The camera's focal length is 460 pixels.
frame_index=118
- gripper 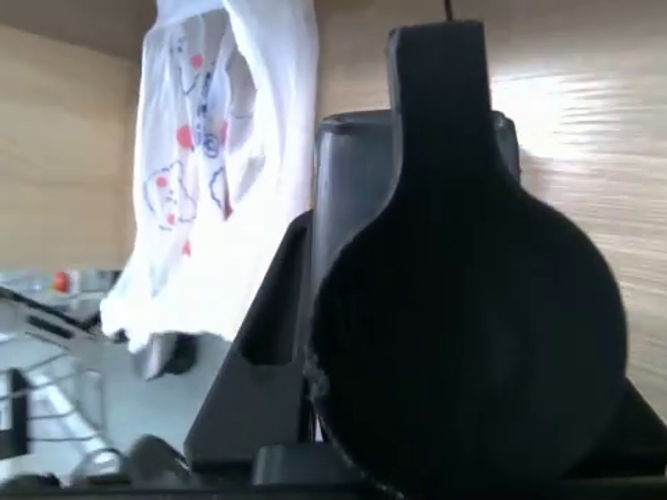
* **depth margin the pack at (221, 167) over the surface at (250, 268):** 0.104 metres
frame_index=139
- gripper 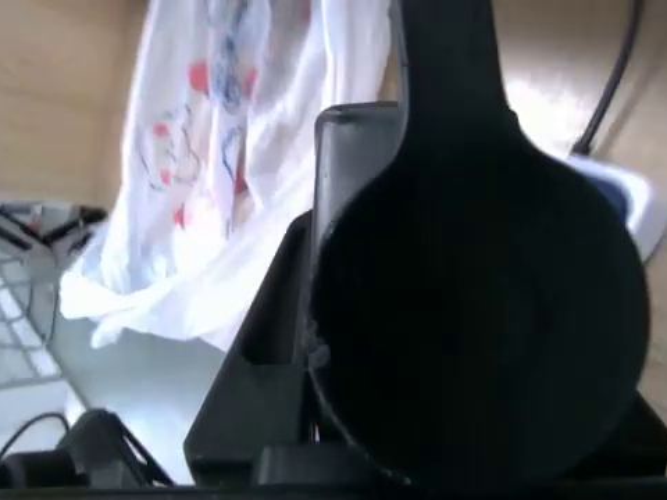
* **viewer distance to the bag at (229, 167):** 0.381 metres
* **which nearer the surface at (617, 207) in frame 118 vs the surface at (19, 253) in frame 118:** The surface at (617, 207) in frame 118
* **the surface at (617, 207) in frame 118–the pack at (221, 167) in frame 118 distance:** 0.378 metres
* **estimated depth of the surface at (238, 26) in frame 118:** 0.366 metres
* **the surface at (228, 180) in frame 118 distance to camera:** 0.483 metres
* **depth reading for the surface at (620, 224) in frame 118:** 0.242 metres
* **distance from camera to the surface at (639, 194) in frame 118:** 0.237 metres
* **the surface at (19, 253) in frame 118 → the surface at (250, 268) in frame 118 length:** 0.479 metres
